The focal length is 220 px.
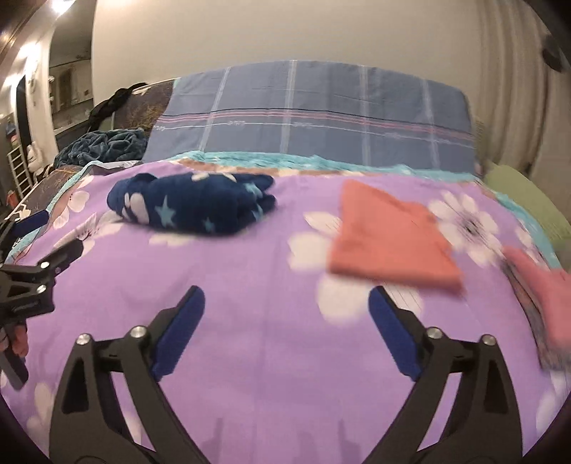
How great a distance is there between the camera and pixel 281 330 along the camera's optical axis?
7.60 inches

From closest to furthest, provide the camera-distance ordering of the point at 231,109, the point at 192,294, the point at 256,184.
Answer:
the point at 192,294, the point at 256,184, the point at 231,109

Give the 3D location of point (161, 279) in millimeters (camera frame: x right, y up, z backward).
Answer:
(-161, -69, -245)

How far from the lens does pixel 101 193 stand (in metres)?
0.477

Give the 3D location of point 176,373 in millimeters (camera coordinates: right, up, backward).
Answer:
(-104, -140, -154)

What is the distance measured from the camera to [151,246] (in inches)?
11.90

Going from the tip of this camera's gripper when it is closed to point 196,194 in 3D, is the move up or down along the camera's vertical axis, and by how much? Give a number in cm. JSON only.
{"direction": "up", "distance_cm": 8.7}

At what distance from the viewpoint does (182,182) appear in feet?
1.126

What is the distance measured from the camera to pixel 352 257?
25.8 cm

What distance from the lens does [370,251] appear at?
267 mm

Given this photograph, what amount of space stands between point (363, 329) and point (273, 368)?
0.306 ft

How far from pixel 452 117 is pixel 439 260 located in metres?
0.900

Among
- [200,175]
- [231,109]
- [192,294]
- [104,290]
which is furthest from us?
[231,109]

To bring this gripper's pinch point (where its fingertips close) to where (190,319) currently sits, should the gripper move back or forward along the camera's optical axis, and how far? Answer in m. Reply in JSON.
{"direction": "back", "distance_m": 0.038}

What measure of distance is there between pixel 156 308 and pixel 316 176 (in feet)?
1.783

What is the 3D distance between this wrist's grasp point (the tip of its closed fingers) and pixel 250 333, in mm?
99

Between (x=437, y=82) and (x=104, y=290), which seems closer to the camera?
(x=104, y=290)

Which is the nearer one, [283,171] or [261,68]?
[283,171]

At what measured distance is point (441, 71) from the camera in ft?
2.381

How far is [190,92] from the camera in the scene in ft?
2.662

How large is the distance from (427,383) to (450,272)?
0.802ft

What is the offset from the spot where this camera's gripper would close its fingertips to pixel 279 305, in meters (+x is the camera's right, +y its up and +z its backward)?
(-0.008, -0.045, -0.088)

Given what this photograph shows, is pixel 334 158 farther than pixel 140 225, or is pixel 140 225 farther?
pixel 334 158

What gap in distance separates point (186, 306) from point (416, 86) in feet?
3.687

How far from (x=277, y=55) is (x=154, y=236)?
0.977m

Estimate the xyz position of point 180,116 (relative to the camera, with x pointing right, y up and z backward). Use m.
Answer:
(-0.459, 0.476, -0.787)

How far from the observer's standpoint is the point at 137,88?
0.859 metres
